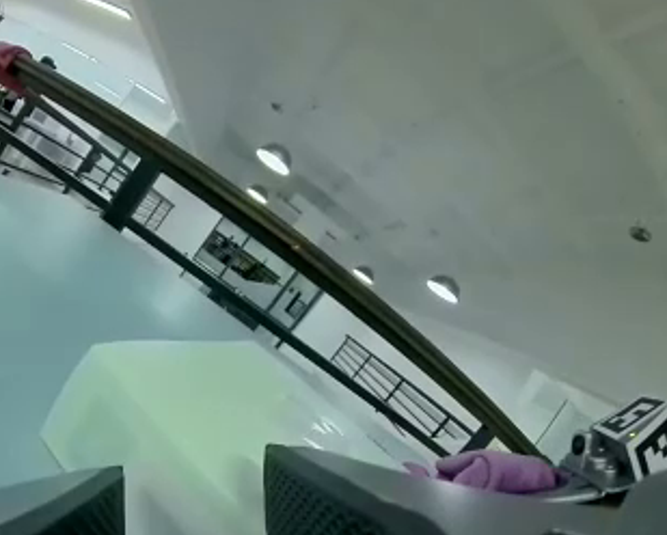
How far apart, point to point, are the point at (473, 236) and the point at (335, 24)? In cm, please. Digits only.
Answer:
343.5
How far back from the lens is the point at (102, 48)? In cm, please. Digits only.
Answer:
410.4
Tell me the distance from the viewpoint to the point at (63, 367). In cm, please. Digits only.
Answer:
14.5
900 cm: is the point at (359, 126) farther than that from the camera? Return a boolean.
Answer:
False
